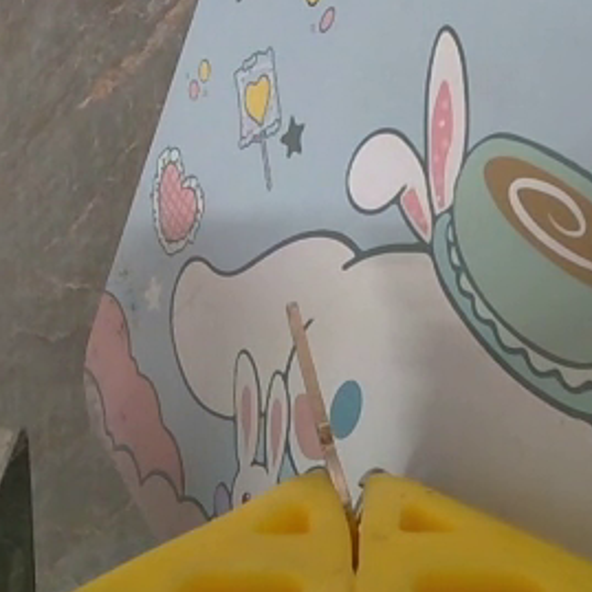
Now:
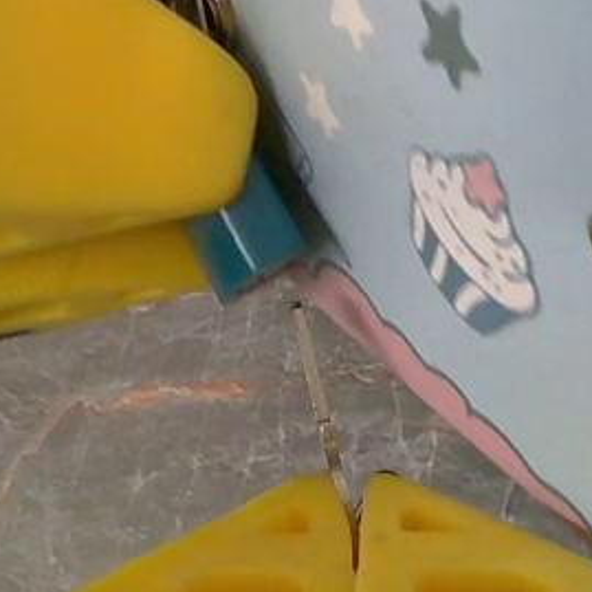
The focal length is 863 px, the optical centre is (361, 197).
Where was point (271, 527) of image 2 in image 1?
on the gripper
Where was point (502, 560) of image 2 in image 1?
on the gripper
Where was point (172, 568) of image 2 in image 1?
on the gripper
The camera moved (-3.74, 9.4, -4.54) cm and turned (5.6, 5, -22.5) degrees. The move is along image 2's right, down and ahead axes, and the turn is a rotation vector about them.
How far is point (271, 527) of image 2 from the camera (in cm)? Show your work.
In image 1: it moves with the camera, so can't triangulate
Depth by eye ≈ 8.0 cm
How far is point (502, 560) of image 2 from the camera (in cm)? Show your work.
In image 1: it moves with the camera, so can't triangulate
Depth by eye ≈ 7.3 cm
